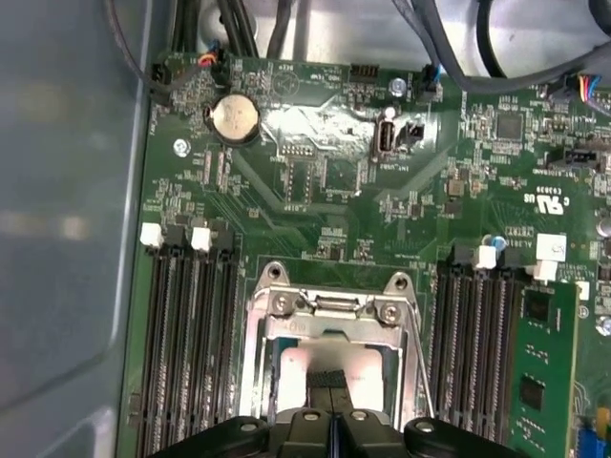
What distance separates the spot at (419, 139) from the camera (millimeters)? 163 millimeters
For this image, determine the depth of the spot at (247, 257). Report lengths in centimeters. 16.8 centimeters
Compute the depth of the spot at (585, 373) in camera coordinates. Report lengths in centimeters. 16.5 centimeters
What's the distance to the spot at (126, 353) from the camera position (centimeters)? 16.5 centimeters
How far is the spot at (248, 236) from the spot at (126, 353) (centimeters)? 7.4 centimeters
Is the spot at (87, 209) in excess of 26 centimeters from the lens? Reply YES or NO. NO
